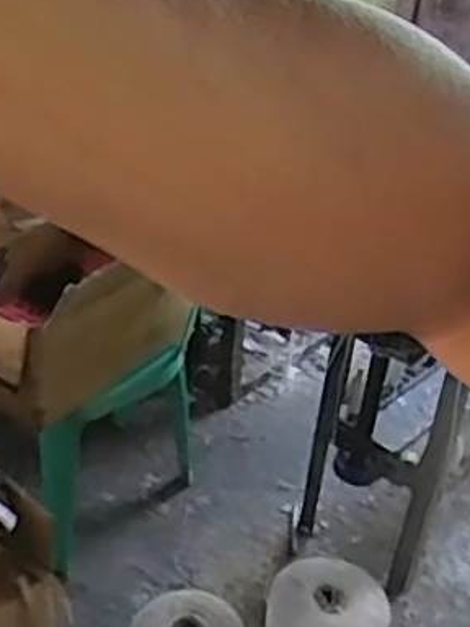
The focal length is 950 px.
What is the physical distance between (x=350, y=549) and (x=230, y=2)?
1.68m

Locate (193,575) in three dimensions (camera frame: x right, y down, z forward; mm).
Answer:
(-77, 484, 1752)

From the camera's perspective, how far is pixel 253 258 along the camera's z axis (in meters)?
0.27

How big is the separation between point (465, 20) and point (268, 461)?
97.3 cm

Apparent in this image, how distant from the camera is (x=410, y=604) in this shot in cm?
173.8

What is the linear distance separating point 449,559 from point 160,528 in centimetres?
55.9

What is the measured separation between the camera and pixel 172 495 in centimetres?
190.4

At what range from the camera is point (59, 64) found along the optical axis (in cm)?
20.4

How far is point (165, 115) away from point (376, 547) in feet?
5.59

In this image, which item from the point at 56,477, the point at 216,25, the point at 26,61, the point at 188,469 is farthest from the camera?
the point at 188,469

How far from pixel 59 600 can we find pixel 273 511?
0.49m

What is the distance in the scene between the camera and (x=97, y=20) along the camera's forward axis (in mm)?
207

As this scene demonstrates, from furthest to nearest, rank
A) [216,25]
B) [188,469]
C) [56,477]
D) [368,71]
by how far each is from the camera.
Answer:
[188,469] → [56,477] → [368,71] → [216,25]

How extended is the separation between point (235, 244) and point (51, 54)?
7.9cm

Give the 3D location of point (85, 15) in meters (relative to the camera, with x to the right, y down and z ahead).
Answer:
(-0.032, -0.064, 0.205)

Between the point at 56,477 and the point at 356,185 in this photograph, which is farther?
the point at 56,477

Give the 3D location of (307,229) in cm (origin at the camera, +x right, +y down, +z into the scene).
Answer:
(2.0, -2.3, 26.8)

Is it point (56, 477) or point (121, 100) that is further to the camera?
point (56, 477)

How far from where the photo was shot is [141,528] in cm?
181.7

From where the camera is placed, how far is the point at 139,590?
5.613 feet

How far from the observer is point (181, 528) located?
6.013 feet

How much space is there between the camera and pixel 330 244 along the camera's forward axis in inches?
10.78
